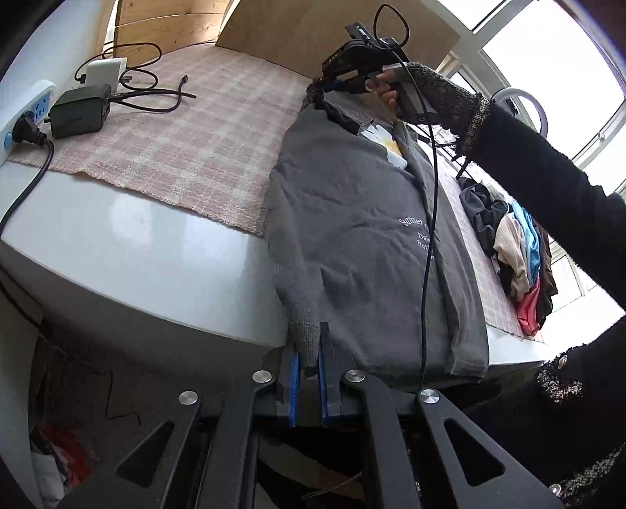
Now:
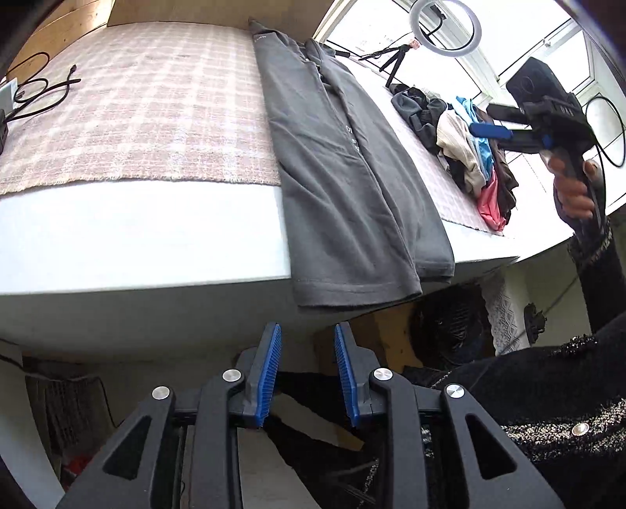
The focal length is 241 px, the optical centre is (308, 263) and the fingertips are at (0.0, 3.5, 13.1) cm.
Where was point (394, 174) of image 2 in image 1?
[457, 279]
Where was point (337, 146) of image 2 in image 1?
[411, 244]
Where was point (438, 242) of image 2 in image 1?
[479, 346]
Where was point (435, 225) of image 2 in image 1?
[480, 330]
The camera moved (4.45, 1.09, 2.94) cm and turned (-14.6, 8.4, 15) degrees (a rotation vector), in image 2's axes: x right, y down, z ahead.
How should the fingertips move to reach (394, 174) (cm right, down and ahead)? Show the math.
Same point in image 1: (457, 279)
Lens distortion: too large to triangulate
Estimated depth: about 29.7 cm
Right of the camera: about 11.6 cm
Down from the camera: about -12.1 cm
Offset = (right, down, depth) - fingertips = (11.6, -12.1, 29.7) - (0.0, 3.5, 13.1) = (11.6, -15.6, 16.6) cm
Would closing now pinch that exact spot? no
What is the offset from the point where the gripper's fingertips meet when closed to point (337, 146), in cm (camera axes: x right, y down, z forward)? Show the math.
Same point in image 1: (411, 244)
Lens distortion: too large to triangulate
Estimated depth: about 24.6 cm
Right of the camera: about 3.3 cm
Down from the camera: about -13.1 cm
Offset = (right, down, depth) - fingertips = (3.3, -13.1, 24.6) - (0.0, 3.5, 13.1) = (3.3, -16.6, 11.5) cm
Would closing now pinch that exact spot? no
